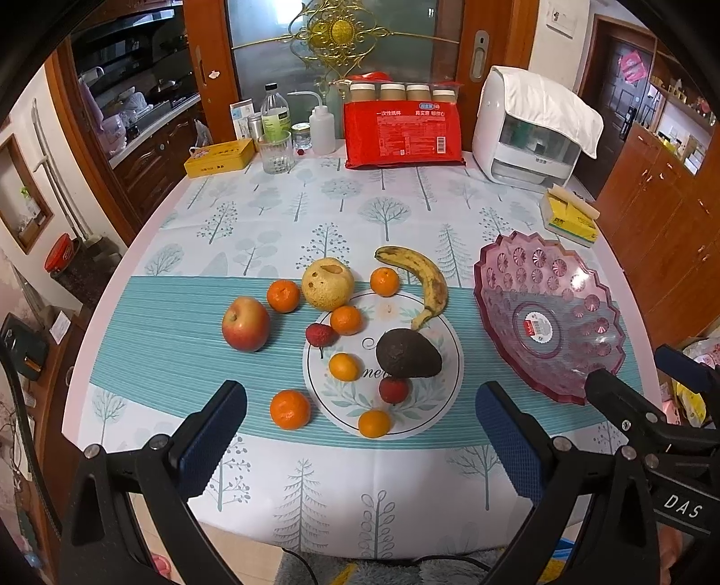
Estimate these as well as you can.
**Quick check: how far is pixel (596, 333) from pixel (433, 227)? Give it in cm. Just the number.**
34.2

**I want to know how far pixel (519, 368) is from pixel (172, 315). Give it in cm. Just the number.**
49.2

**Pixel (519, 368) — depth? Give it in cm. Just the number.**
26.1

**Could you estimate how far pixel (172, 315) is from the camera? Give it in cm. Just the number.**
37.1

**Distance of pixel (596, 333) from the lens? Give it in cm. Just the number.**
31.6

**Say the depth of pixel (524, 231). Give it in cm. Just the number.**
49.1

